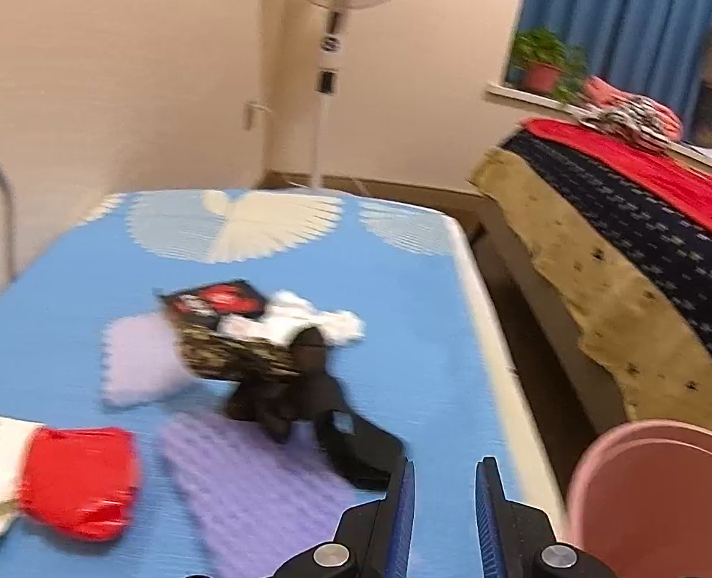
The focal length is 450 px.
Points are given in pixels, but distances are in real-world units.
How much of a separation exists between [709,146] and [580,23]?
3.161 ft

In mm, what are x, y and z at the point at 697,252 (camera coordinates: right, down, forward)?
(361, -55, 381)

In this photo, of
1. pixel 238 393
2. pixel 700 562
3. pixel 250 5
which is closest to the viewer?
pixel 238 393

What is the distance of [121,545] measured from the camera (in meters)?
0.172

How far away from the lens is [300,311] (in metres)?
0.314

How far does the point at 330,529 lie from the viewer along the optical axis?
0.186m

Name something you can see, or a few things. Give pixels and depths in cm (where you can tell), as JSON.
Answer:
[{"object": "red-and-white wrapper", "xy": [10, 485]}, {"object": "black rag", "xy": [330, 416], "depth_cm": 20.2}]

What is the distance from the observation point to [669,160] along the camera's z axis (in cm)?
86.2

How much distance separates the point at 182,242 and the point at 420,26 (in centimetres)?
126.8

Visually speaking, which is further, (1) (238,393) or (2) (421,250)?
(2) (421,250)

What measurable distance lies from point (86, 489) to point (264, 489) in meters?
0.093

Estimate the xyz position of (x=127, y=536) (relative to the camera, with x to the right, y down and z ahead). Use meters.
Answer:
(-0.121, 0.113, 0.177)

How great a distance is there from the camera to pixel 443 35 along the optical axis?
1.348 meters

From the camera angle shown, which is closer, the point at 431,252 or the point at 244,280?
the point at 244,280

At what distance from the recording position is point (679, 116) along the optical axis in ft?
6.241

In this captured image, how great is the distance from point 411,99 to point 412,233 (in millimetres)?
1161

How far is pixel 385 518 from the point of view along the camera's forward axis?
0.276 feet

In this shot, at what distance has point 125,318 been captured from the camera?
0.314 m
